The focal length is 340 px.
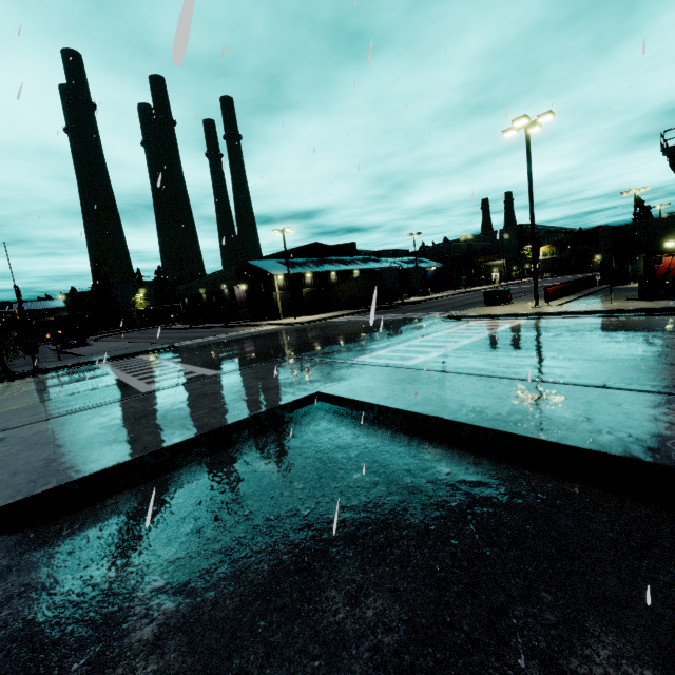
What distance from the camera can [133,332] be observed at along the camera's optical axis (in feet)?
225

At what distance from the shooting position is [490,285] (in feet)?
224

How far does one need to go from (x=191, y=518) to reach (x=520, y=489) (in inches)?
169

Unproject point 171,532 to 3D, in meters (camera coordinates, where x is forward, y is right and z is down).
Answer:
(4.28, -2.11, 2.47)

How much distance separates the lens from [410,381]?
793 cm

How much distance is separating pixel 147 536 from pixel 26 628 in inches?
54.6

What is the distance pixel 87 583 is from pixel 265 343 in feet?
59.9

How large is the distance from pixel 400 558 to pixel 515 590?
3.37 ft

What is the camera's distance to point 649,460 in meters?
3.71

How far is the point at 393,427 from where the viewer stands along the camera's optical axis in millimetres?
6578

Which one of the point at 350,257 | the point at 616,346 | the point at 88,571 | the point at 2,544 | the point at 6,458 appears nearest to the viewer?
the point at 88,571

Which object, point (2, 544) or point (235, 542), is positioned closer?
point (235, 542)

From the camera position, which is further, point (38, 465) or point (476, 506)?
point (38, 465)

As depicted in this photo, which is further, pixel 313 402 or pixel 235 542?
pixel 313 402

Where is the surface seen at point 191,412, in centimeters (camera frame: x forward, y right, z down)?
(767, -332, 171)

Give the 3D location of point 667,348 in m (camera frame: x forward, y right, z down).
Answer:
(8.83, 8.62, 0.29)

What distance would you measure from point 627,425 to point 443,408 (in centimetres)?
248

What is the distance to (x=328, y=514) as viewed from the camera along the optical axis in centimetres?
423

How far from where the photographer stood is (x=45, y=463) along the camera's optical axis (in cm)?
582

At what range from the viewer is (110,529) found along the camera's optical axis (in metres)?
4.40

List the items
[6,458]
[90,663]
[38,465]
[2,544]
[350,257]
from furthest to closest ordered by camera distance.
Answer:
[350,257] → [6,458] → [38,465] → [2,544] → [90,663]

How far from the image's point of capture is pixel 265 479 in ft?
17.3

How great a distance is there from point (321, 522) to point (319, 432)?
2720 mm
